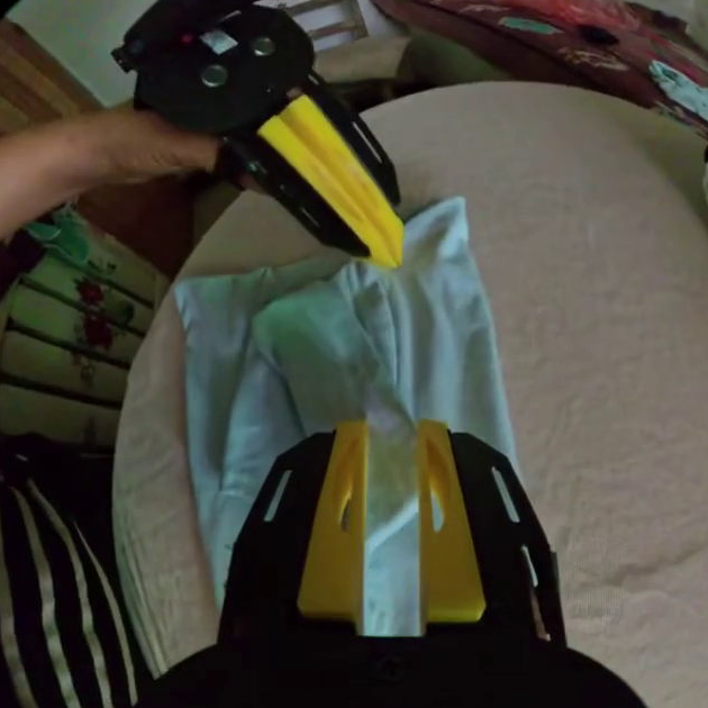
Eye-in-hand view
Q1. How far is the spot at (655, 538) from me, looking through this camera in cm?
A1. 11.0 cm

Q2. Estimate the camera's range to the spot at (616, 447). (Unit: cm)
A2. 13.9 cm

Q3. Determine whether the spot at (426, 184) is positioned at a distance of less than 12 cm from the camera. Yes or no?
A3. no

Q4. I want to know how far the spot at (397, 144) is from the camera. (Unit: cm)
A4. 27.9 cm

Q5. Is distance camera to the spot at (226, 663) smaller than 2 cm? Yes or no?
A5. no

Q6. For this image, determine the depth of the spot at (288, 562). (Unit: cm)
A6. 6.1 cm

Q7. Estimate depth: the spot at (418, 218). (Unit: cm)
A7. 22.1 cm

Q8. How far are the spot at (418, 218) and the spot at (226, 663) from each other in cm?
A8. 25.0 cm

